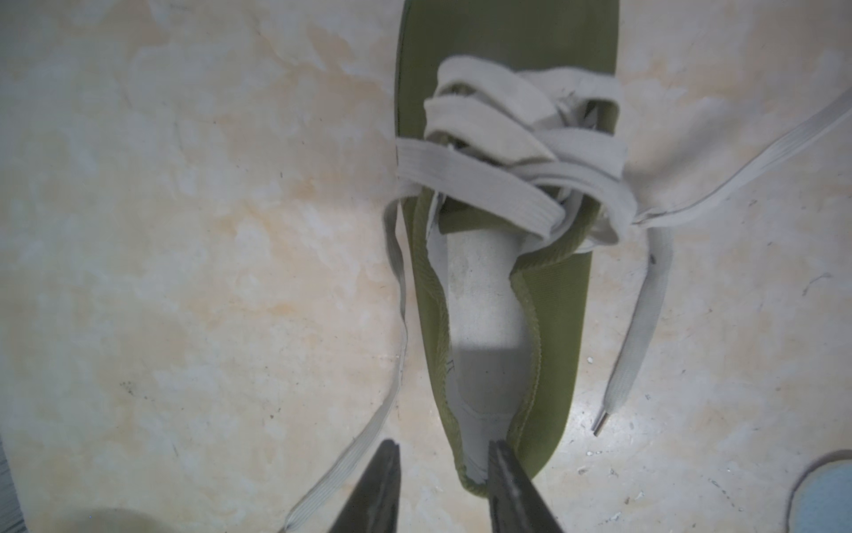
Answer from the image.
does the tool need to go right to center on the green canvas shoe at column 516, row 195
Yep.
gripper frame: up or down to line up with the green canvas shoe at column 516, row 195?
Up.
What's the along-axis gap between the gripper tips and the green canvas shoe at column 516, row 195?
26 mm.
